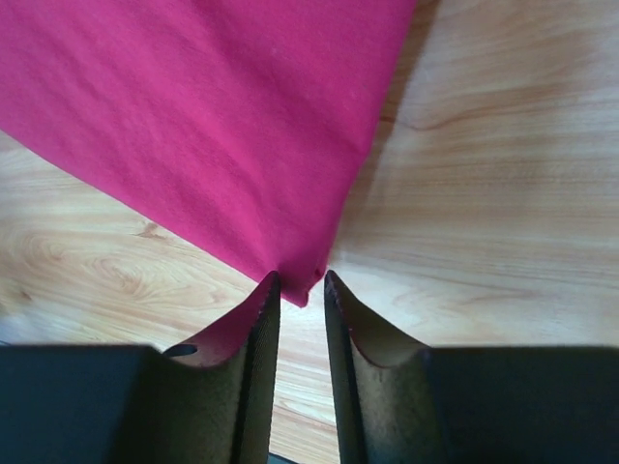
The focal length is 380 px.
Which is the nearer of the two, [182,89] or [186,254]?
[182,89]

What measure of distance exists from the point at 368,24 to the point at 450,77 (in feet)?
0.090

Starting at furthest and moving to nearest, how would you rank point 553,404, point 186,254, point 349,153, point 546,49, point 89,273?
point 89,273, point 186,254, point 349,153, point 546,49, point 553,404

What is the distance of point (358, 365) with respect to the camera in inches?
2.42

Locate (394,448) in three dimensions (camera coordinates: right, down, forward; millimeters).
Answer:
(11, 27, 47)

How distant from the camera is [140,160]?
0.518ft

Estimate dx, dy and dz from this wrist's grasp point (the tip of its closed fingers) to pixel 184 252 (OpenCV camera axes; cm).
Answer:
(-6.6, -0.8, 5.8)

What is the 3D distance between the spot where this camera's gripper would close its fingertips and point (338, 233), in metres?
0.024

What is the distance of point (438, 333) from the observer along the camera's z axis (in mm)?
153

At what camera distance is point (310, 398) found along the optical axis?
225 mm

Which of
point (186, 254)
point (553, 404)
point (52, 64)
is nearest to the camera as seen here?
point (553, 404)

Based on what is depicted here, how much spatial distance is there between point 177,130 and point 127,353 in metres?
0.125

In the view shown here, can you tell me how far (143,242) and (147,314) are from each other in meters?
0.073

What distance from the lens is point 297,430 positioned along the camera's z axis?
0.832 feet

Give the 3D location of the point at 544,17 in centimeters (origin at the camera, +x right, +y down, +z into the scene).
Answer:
(5.7, -5.1, 8.9)

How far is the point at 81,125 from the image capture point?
16.7 cm

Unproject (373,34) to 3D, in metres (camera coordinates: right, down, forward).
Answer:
(0.018, -0.052, 0.098)

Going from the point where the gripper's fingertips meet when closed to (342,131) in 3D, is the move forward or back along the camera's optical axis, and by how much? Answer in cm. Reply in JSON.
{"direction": "back", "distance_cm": 3.3}

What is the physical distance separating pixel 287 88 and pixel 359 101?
0.90 inches

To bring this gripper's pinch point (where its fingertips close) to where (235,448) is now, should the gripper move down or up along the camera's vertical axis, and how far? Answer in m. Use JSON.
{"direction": "down", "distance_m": 0.017}

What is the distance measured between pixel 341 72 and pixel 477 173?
51 mm

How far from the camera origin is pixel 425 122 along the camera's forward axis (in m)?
0.114

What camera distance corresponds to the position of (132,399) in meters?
0.031

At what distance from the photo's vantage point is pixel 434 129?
0.372ft

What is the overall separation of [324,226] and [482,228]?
0.053 metres

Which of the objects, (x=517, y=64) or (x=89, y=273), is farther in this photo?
(x=89, y=273)
